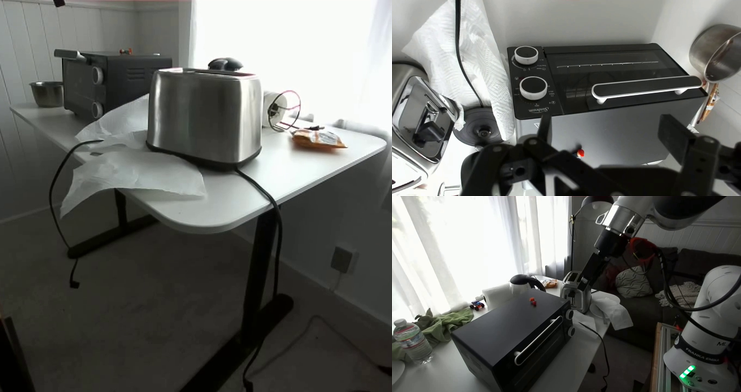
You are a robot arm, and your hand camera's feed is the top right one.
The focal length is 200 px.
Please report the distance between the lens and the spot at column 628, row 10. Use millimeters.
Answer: Around 446 millimeters
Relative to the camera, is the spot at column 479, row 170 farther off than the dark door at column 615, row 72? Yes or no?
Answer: No
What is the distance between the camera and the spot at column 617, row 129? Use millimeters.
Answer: Around 362 millimeters
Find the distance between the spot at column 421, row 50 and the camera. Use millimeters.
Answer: Around 351 millimeters
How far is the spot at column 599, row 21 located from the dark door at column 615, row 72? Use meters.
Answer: Around 0.132 meters
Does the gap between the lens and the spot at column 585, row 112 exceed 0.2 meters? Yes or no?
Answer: Yes
